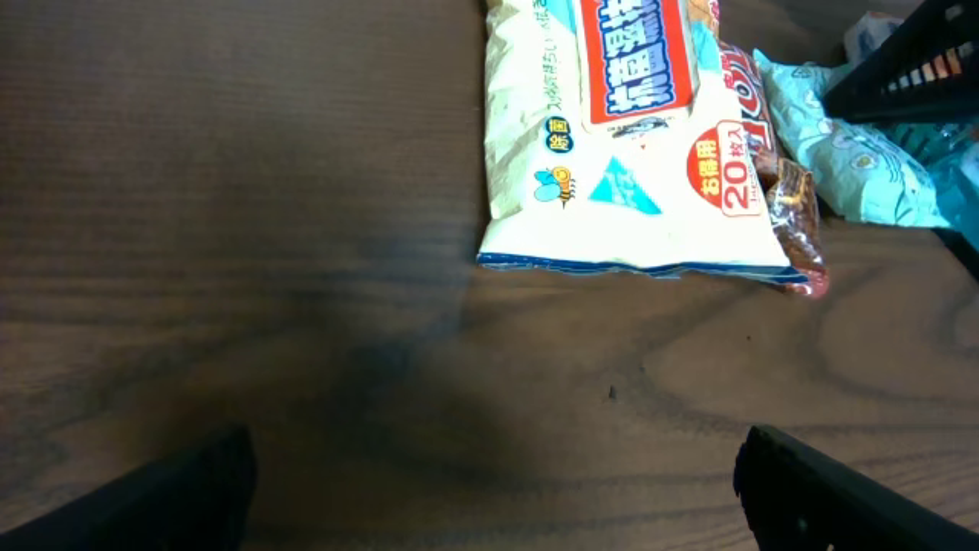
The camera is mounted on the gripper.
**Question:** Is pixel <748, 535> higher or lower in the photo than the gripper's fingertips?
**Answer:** lower

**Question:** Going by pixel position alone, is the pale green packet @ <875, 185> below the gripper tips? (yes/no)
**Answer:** no

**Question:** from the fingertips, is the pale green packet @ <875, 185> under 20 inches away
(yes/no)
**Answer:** yes

